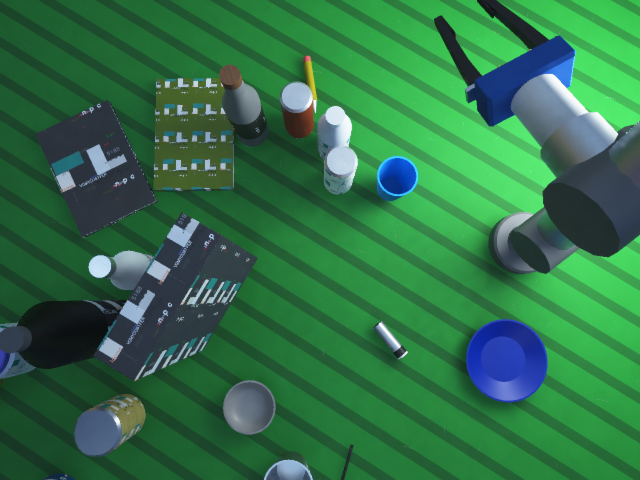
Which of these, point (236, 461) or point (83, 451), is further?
point (236, 461)

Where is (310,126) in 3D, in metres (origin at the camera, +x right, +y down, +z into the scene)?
(-0.017, -0.204, 0.868)

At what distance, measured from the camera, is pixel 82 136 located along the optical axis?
893 millimetres

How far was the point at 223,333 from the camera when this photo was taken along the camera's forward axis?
0.863 meters

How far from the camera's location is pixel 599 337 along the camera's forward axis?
0.861 meters

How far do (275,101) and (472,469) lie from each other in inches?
29.47

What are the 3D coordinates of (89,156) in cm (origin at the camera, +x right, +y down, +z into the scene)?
(-42.4, -15.4, 88.9)

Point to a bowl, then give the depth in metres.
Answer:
(249,407), 0.844 metres

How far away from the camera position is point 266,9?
3.067 ft

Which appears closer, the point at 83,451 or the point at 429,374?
the point at 83,451

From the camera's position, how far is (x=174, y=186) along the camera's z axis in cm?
87.9

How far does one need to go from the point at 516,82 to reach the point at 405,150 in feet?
1.355

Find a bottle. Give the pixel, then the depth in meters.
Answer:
(243, 107), 0.743 meters

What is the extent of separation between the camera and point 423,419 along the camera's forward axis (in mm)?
845

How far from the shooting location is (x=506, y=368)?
851 mm

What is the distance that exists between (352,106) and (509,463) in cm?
69.6

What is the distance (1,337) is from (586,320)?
89.9 cm

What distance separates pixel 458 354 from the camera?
858 mm
